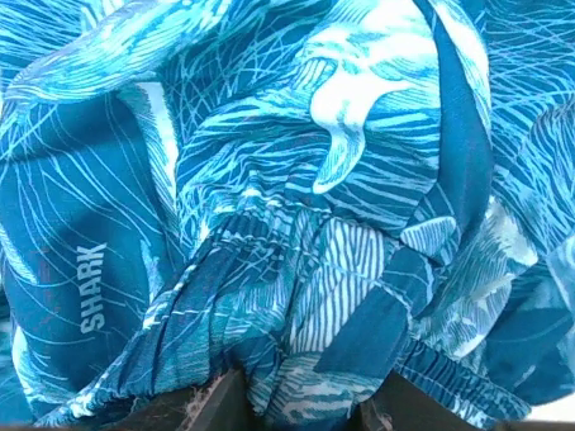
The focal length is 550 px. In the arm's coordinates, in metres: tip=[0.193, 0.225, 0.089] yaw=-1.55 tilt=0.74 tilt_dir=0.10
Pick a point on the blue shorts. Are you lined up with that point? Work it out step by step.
Blue shorts: pixel (308, 200)
Where the gripper would land, going straight down: (300, 340)
Error right in the picture ≈ 0.006 m
Error up in the picture ≈ 0.038 m
Picture right, in the arm's axes = (cos(yaw), sin(yaw)) = (cos(-1.55), sin(-1.55)) = (0.021, -1.000)
Picture up, in the arm's axes = (-sin(yaw), cos(yaw)) = (1.000, 0.021)
Move = error right × picture right + error up × picture up = 0.006 × (0.021, -1.000) + 0.038 × (1.000, 0.021) = (0.038, -0.005) m
Target = tip + move = (0.193, 0.225) + (0.038, -0.005) = (0.231, 0.220) m
Length of the move = √(0.038² + (-0.005)²) = 0.038 m
Lined up (within 0.02 m)? 0.038 ≥ 0.02, so no
